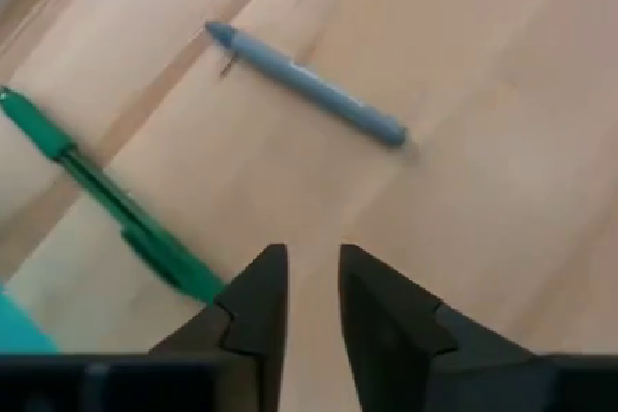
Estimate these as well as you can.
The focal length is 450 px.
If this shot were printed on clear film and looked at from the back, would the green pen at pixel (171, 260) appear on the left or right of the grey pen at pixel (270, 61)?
right
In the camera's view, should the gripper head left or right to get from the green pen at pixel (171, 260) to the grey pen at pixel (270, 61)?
right
